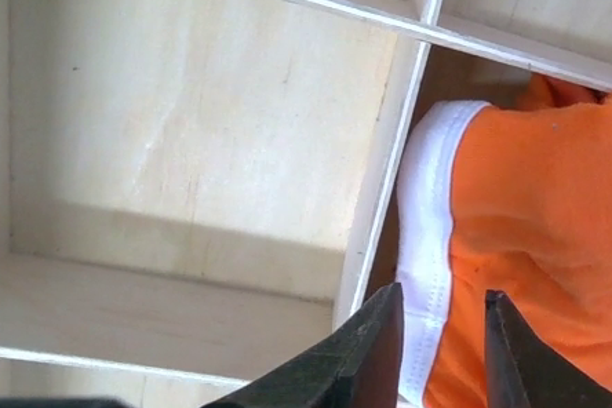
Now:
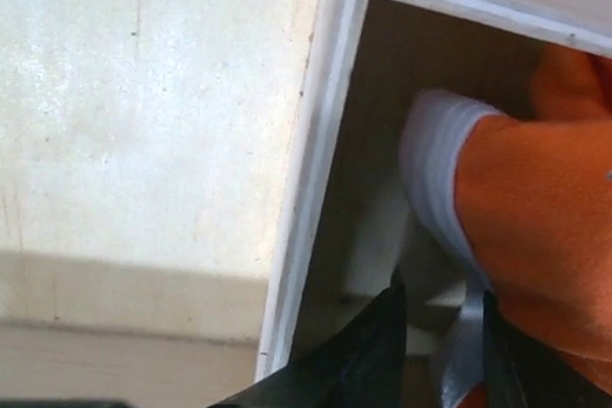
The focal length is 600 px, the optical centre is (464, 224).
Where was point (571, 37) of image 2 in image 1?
[529, 65]
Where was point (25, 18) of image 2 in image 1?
[227, 72]
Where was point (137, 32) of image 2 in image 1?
[286, 80]
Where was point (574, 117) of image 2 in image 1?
[536, 114]
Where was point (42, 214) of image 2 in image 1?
[209, 196]
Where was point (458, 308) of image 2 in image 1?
hidden
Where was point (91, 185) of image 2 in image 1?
[243, 177]
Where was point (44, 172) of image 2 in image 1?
[217, 168]
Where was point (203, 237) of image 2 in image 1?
[306, 217]
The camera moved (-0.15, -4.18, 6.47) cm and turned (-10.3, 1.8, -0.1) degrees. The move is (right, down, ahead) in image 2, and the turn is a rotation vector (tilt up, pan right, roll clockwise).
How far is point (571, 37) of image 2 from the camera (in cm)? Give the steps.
Same point in image 1: (529, 65)
Lens distortion: small
Corrected for the turn = (529, 65) rotated by (10.3, -1.8, 0.1) degrees = (514, -57)
Shift in y = -57 − 37 = -94 px
Pixels from centre = -57 − 224 = -281 px
Depth = (focal length × move down − pixels from centre × move ahead) / shift = (600 × (-4.18) − (-281) × 6.47) / (-94) = (-2508 − (-1818.07)) / (-94) = -689.93 / (-94) = 7.3 cm
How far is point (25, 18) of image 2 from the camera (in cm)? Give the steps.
Same point in image 1: (227, 72)
Lens distortion: too large to triangulate
Depth ≈ 10.2 cm
